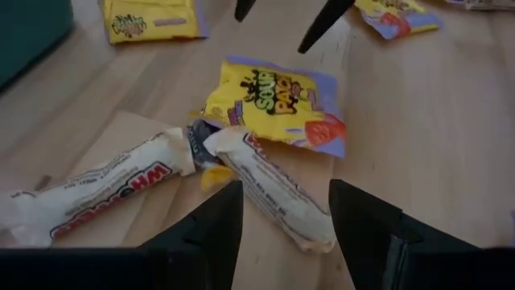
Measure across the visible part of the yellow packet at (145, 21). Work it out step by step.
Actual size ≈ 7.2 cm
Opposite edges: (105, 21), (203, 21)
Apparent size = 203 - 105 = 98 px
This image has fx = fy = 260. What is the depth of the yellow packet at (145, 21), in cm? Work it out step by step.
Depth = focal length * actual size / apparent size = 260 * 7.2 / 98 = 19.1 cm
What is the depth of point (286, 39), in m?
0.21
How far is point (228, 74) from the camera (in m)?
0.17
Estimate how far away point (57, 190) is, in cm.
11.4
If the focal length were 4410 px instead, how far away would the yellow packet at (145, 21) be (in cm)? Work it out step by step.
Depth = focal length * actual size / apparent size = 4410 * 7.2 / 98 = 324.0 cm
